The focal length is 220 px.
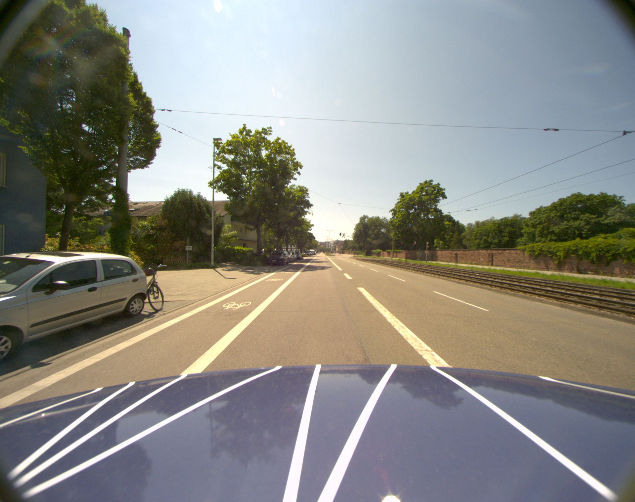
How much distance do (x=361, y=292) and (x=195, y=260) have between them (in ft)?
49.2

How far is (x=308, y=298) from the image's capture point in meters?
7.89

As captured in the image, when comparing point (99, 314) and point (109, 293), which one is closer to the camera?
point (99, 314)

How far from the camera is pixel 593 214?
5245 centimetres

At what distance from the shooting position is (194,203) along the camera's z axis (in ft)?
61.5

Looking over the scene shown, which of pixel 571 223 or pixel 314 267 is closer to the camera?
pixel 314 267

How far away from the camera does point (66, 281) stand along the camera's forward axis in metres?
5.04

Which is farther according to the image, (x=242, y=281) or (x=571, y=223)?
(x=571, y=223)

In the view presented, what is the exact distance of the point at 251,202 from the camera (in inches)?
845

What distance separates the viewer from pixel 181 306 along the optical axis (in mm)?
6998

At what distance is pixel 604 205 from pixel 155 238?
8854 centimetres

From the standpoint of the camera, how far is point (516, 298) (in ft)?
32.4

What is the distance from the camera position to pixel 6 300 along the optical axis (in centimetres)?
333

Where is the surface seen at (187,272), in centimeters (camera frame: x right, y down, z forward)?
(-904, 129, 1534)

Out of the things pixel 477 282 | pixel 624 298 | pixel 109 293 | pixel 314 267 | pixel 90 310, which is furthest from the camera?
pixel 314 267

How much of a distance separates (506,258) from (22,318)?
32.7 m

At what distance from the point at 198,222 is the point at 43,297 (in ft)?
55.6

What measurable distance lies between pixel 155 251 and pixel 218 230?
5078 mm

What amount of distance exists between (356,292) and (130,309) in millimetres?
7270

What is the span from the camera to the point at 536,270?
2090cm

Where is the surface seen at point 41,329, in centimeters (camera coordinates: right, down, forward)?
(-440, 120, 353)

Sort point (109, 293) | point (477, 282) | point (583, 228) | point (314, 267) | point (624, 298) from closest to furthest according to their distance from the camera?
point (109, 293) → point (624, 298) → point (477, 282) → point (314, 267) → point (583, 228)

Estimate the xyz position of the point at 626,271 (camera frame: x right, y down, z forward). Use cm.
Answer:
(2050, 117, 1487)
